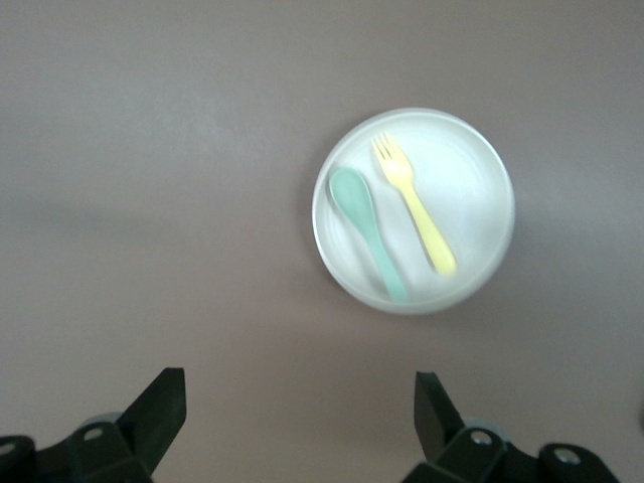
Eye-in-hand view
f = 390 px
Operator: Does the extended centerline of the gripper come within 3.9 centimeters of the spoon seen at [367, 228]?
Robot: Nope
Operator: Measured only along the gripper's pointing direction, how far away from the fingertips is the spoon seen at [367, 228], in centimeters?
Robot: 25 centimeters in the pointing direction.
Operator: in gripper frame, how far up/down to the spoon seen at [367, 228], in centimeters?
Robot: Go 6 centimeters up.
